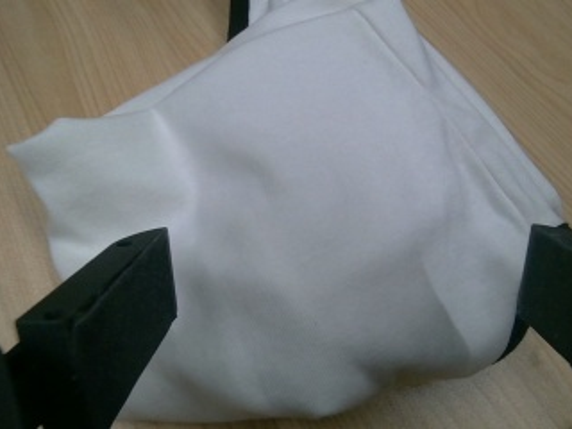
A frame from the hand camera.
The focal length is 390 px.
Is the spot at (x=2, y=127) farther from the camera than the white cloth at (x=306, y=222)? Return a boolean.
true
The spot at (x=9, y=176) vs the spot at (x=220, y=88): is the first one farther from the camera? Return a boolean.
true
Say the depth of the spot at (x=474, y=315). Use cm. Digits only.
10.6
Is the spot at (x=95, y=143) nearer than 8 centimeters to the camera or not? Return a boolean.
false
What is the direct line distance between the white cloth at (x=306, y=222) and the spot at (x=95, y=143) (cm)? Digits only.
7.1
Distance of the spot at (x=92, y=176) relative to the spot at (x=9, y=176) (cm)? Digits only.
5.2
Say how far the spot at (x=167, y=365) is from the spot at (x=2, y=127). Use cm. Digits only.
12.7
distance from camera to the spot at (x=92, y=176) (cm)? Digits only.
12.4
